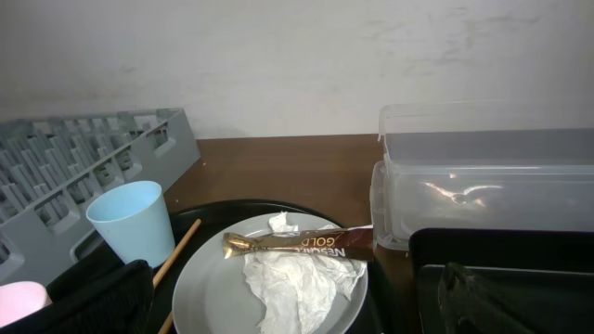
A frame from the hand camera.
If the blue cup at pixel (x=131, y=227) were pushed straight away from the pink cup at pixel (x=23, y=295), which way would it move from the camera's view, right or left?
=> Right.
Scanning this photo from top to bottom, which of the pink cup at pixel (x=23, y=295) or the blue cup at pixel (x=131, y=227) do you reach last?
=> The pink cup.
If the arm must stay on the far side of the blue cup at pixel (x=131, y=227) from the pink cup at pixel (x=23, y=295), which side of the blue cup at pixel (x=131, y=227) should it be on, left or right?
=> Right.
